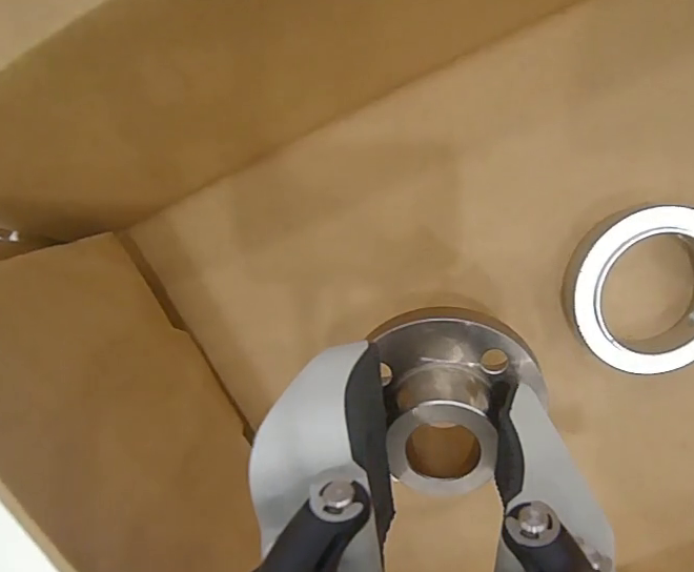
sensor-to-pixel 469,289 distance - 159 millimetres
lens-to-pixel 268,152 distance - 164 millimetres
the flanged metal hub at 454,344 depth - 129 millimetres
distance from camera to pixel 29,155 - 128 millimetres
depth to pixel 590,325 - 141 millimetres
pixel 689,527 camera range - 156 millimetres
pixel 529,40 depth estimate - 147 millimetres
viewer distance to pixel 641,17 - 140 millimetres
